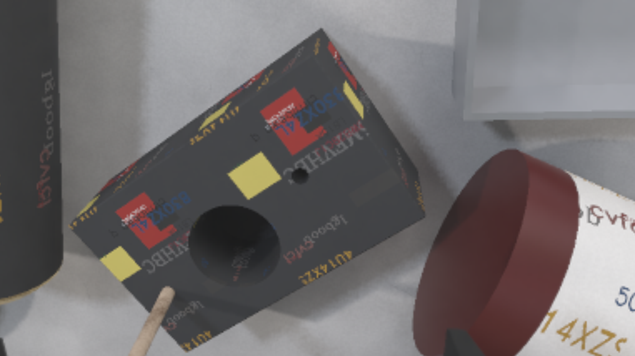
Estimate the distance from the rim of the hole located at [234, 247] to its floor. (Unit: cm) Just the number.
3
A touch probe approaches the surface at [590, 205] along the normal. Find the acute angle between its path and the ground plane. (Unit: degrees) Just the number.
19
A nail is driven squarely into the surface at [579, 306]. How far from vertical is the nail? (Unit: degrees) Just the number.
19
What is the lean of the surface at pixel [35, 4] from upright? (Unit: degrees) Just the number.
13
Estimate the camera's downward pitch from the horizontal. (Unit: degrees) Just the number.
68
